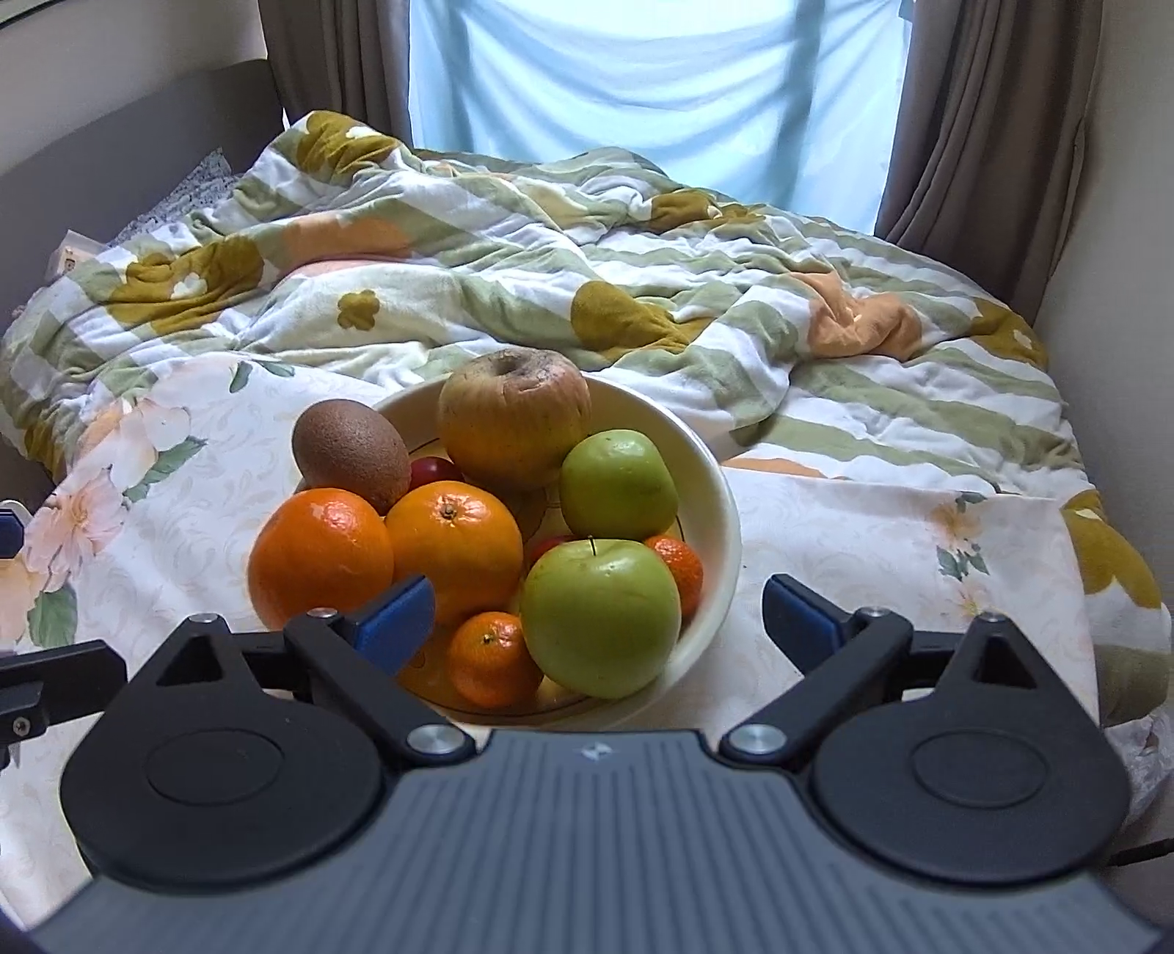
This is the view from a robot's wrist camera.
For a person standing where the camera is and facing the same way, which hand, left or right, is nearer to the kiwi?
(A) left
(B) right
A
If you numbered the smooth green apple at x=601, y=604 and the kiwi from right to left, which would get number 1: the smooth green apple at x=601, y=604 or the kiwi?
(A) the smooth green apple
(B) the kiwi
A
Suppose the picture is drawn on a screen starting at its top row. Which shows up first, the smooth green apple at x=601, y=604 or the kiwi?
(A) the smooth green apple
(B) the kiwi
B
